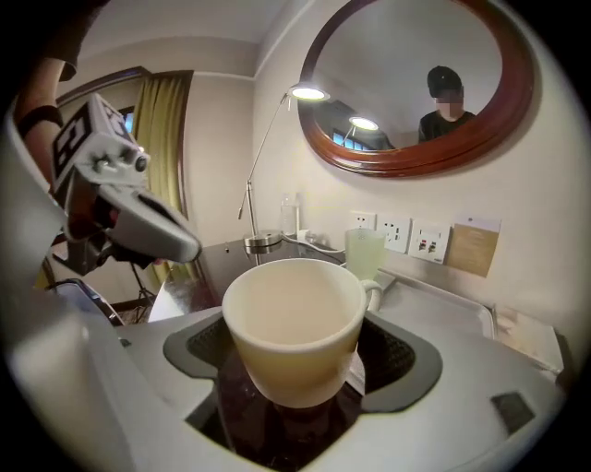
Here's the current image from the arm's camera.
The spot at pixel [208, 211] is how far from the camera (centimetres)? Just the number. 100.7
At what distance from the camera does the spot at pixel [302, 265] appear (centimetres)? Just the number. 11.2
Check if the spot at pixel [328, 125] is closer to camera than the spot at pixel [236, 177]. Write 1 for yes and 0 for no. 1
Tell me how far into the scene the spot at pixel [334, 281] sits, measured from the camera. (in centimetres) Just the number. 10.4
Tell me the distance from the camera to the spot at pixel [235, 274]. (in centimetres) Just the number. 36.0
What's the z-distance of the spot at pixel [357, 152] from the camera (centimetres)? Just the number. 34.2
Report the point-to-point distance between the spot at pixel [328, 125] and the spot at pixel [235, 274]. (in centimetres) Just the number. 58.3
